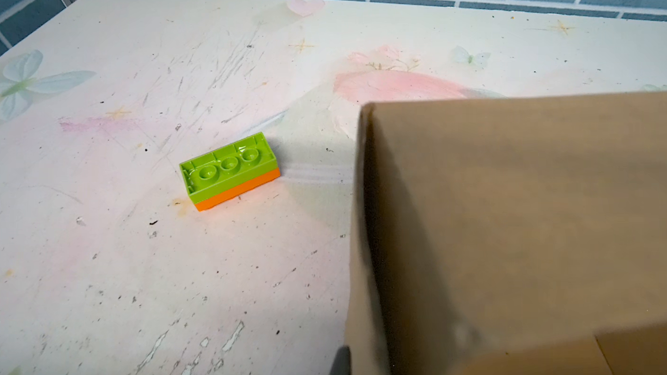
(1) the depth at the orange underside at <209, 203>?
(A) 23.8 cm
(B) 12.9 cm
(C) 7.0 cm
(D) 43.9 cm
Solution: (A)
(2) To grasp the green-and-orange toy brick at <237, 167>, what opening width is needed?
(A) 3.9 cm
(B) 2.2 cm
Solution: (A)
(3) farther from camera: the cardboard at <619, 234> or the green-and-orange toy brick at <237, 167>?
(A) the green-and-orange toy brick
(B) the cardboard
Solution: (A)
